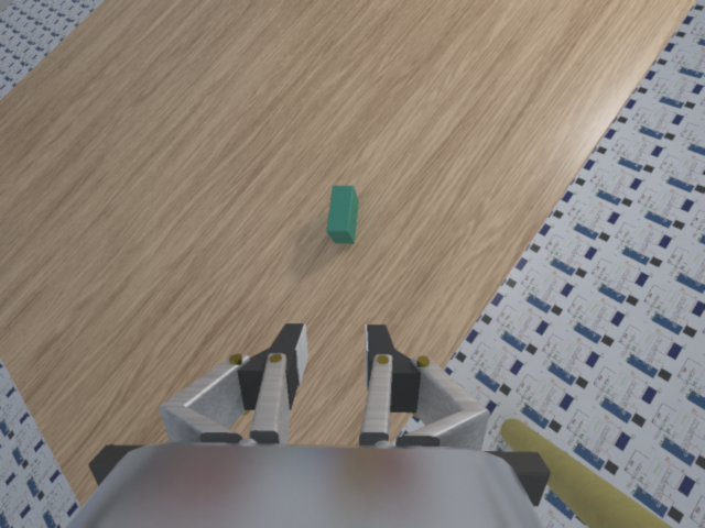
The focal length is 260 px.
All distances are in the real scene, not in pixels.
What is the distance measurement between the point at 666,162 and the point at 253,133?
5.004 ft

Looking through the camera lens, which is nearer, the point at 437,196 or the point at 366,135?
the point at 437,196

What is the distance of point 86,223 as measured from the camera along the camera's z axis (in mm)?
397

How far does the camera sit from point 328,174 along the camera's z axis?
1.117 feet

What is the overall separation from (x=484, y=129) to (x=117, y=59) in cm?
67.3

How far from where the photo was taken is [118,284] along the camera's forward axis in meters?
0.35

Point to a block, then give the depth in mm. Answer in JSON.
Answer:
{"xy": [343, 215], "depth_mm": 278}

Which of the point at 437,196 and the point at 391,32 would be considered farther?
the point at 391,32

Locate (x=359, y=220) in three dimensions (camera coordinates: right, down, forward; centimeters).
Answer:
(0.9, -5.2, 31.5)

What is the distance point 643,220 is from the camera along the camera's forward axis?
98.2 cm

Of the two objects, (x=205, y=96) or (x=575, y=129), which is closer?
(x=575, y=129)

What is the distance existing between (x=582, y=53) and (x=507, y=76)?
0.09 metres

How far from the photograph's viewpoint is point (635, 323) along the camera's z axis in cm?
90.0

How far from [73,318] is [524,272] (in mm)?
1230

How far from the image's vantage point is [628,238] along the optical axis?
0.98m

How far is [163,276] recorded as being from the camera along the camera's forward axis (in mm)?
345

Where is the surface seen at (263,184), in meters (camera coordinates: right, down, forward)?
(-0.120, -0.108, 0.356)

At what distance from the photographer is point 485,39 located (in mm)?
353
